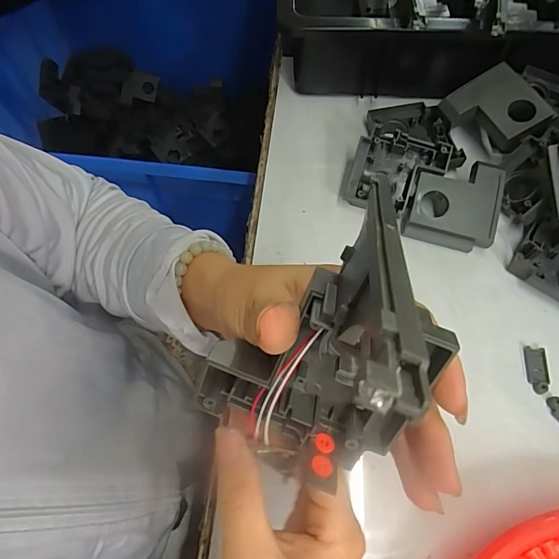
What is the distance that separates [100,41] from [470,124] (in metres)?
0.847

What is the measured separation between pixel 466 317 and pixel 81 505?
0.286m

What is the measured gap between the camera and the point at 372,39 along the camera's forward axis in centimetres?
36.3

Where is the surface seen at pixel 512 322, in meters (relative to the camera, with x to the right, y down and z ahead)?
(0.193, 0.034, 0.333)

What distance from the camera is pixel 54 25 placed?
854 millimetres

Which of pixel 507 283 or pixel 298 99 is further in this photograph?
pixel 298 99

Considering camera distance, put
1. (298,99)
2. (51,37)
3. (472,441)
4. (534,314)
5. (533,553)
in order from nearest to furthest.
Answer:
1. (533,553)
2. (472,441)
3. (534,314)
4. (298,99)
5. (51,37)

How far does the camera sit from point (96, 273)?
11.88 inches

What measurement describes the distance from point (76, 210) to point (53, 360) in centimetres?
12.5

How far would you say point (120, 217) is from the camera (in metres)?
0.303

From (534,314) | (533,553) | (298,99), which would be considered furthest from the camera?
(298,99)

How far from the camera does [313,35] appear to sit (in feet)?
1.179

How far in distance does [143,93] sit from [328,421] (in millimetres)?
942

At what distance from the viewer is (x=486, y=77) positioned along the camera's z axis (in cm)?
37.9

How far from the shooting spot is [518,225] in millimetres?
378

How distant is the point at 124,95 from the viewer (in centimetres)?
92.2

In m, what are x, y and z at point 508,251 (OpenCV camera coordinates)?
(0.209, -0.027, 0.363)

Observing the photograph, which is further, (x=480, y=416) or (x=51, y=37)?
(x=51, y=37)

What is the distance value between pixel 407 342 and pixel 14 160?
10.23 inches

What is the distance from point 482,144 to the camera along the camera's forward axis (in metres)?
0.418

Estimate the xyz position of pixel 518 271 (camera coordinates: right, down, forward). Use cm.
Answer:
(20.6, -0.8, 34.3)

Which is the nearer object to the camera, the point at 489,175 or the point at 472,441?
the point at 472,441

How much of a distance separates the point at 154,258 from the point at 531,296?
0.308 m
